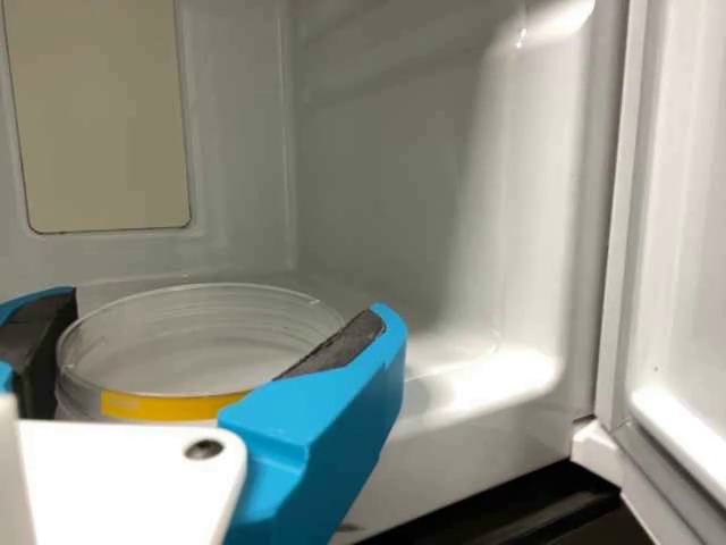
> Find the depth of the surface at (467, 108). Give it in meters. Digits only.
0.233
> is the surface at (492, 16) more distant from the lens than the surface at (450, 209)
no
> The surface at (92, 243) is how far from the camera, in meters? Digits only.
0.340
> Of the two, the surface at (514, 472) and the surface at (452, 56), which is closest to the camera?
surface at (514, 472)
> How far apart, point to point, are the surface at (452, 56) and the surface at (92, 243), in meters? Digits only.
0.255
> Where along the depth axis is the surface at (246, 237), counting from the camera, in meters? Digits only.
0.381
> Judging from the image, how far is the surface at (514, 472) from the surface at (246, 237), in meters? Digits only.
0.260
